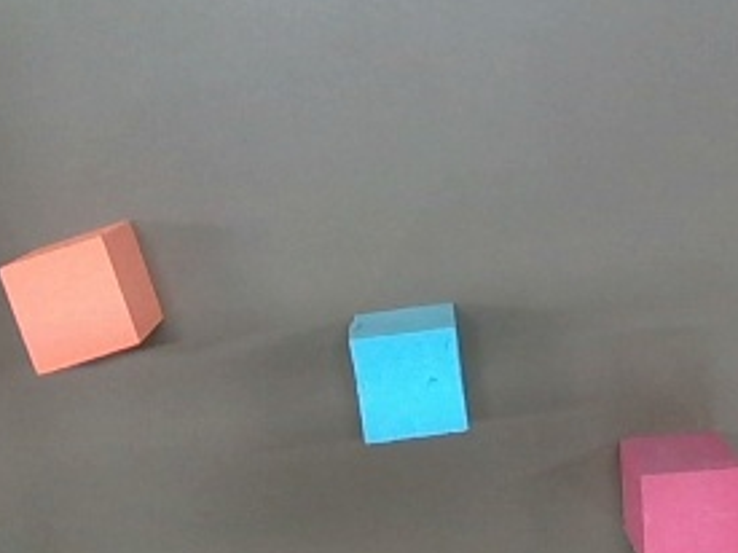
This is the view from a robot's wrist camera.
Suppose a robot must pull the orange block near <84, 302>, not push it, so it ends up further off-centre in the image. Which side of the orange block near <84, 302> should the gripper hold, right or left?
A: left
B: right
A
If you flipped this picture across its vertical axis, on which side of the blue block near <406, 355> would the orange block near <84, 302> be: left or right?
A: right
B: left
A
